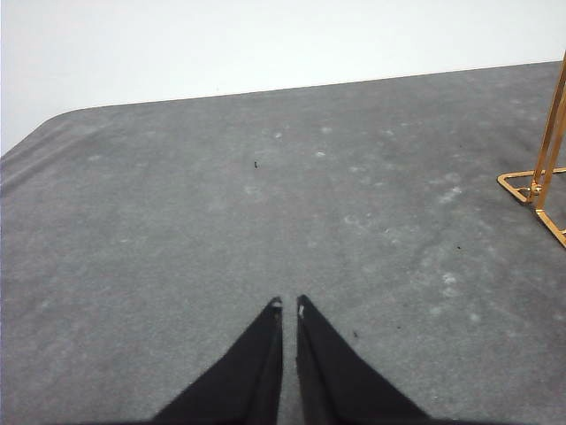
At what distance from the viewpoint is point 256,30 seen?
2.123 ft

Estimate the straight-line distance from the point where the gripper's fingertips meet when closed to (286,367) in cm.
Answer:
13.1

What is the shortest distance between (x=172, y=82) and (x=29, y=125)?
0.269 metres

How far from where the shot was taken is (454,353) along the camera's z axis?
238mm

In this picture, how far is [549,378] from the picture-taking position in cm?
22.0

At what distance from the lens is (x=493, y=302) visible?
268mm

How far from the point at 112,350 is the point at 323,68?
0.565 m

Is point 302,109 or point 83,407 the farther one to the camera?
point 302,109

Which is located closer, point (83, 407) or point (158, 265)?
point (83, 407)

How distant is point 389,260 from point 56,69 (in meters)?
0.642

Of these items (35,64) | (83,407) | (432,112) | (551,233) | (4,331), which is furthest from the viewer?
(35,64)

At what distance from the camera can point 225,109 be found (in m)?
0.632

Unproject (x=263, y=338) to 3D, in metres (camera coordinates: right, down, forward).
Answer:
(-0.006, 0.030, 0.096)

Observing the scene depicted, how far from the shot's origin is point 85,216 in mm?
399

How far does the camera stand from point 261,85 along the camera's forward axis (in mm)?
694

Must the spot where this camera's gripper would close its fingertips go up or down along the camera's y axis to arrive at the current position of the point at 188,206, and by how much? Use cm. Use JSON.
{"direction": "up", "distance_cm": 3.6}

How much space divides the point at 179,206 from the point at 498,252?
28.6 centimetres

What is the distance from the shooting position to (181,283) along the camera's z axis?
30.8 cm

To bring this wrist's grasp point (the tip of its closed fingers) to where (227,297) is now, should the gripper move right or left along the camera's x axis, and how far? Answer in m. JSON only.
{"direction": "left", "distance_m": 0.046}

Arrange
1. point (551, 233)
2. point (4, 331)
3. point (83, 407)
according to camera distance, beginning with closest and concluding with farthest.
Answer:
point (83, 407), point (4, 331), point (551, 233)

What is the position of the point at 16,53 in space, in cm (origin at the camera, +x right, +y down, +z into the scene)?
(-44.0, -25.7, 64.6)

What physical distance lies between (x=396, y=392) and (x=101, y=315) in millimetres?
265

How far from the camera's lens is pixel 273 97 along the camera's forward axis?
2.173 ft

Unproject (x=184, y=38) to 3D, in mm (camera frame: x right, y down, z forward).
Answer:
(-169, -281, 649)

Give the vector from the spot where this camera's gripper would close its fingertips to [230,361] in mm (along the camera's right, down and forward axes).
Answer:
(-14, 2, -37)

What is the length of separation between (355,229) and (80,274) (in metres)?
0.229

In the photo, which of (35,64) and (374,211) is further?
(35,64)
